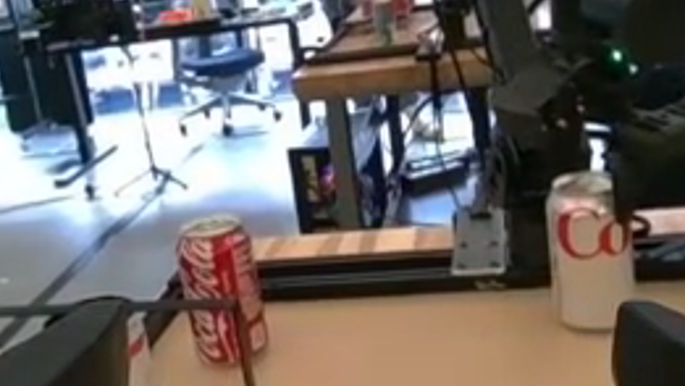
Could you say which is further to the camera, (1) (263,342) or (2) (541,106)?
(1) (263,342)

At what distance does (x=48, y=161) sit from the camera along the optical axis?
168.75 inches

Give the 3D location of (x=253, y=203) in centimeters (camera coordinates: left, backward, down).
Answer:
(39.2, -366.5, 4.6)

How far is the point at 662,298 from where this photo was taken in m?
0.76

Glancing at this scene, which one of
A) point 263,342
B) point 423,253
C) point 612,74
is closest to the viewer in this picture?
point 612,74

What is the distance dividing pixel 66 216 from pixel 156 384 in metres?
3.73

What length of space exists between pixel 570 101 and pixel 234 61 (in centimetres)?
354.7

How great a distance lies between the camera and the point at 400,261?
89.4 centimetres

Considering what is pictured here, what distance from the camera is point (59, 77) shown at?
418.7 centimetres

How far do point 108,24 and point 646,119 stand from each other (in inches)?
141.80

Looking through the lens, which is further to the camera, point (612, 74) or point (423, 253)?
point (423, 253)

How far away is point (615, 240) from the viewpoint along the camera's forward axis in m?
0.69

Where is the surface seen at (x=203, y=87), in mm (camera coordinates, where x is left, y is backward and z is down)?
(728, -4374, -544)

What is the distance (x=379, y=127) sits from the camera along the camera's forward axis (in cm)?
290.6

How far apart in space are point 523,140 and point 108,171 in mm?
3882

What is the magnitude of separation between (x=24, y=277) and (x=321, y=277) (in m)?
2.76

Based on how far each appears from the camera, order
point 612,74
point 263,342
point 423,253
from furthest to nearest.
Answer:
point 423,253, point 263,342, point 612,74

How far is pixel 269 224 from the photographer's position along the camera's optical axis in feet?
11.03

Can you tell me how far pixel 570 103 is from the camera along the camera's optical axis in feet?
2.17

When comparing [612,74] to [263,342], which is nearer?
[612,74]

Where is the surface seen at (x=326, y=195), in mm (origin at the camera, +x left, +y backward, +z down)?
(57, -2796, 9)

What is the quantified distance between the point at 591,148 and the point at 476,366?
0.20 meters

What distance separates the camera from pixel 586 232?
27.01 inches
